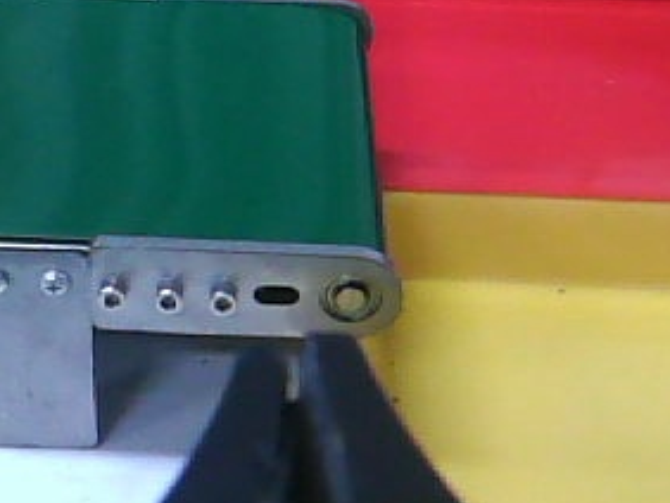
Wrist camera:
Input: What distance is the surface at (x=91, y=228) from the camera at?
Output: about 30.8 cm
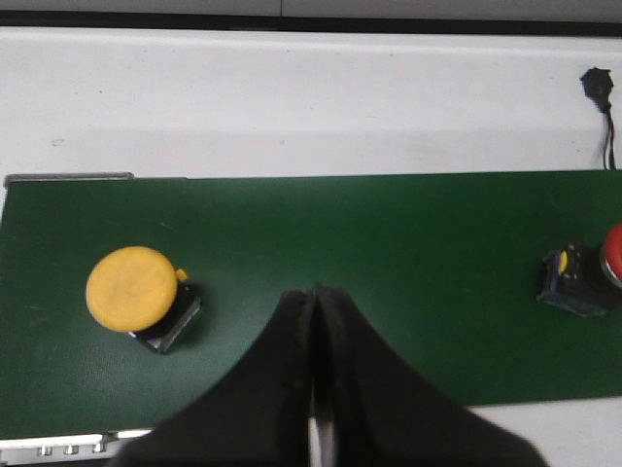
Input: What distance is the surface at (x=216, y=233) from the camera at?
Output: about 29.6 cm
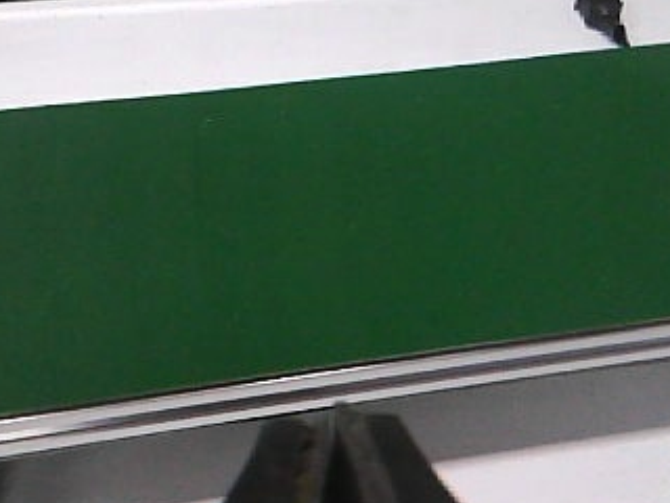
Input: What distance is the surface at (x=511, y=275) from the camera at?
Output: about 37.0 cm
